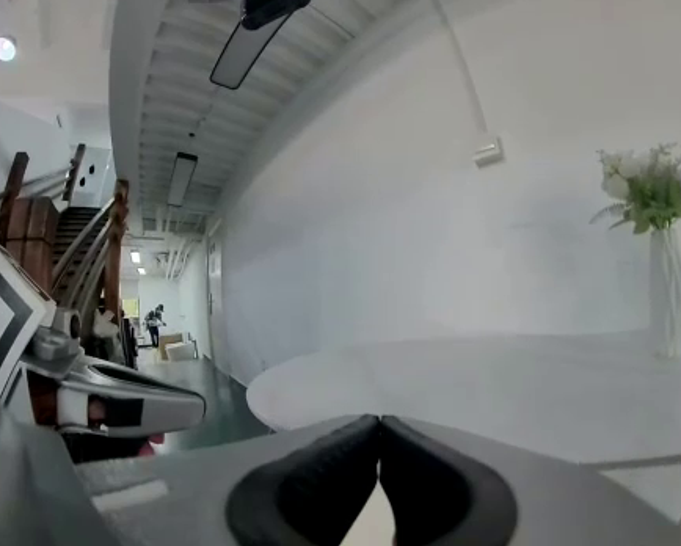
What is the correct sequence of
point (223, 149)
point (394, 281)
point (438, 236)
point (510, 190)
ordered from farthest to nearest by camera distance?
point (223, 149) > point (394, 281) > point (438, 236) > point (510, 190)

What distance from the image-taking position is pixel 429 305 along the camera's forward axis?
75.4 cm

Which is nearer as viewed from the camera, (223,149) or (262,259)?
(262,259)

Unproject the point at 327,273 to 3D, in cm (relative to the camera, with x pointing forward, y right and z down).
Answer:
(119.7, -6.8, 0.3)

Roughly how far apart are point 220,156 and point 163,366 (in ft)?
11.865

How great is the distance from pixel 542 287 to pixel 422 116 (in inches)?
29.75

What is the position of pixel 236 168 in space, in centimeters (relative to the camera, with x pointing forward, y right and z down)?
(272.6, -126.4, -125.5)

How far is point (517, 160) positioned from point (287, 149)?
4.944ft

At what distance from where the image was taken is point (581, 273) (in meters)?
0.411

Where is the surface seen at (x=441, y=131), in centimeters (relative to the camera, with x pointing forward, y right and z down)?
(74.9, 34.4, -52.2)

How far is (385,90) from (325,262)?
0.883 m

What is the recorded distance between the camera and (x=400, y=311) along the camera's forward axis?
844 millimetres

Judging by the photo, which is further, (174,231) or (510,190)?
(174,231)

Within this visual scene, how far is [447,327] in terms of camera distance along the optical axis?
2.283ft

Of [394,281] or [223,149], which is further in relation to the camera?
[223,149]

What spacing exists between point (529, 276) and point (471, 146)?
0.460m

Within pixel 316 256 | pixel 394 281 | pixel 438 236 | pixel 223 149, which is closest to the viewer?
pixel 438 236

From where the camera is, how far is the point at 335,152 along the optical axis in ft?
3.970

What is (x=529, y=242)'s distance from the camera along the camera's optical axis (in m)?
0.522

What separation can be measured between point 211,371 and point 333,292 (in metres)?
3.052

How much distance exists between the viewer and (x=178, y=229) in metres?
3.968

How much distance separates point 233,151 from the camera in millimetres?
2430

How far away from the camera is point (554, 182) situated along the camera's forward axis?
0.470 m
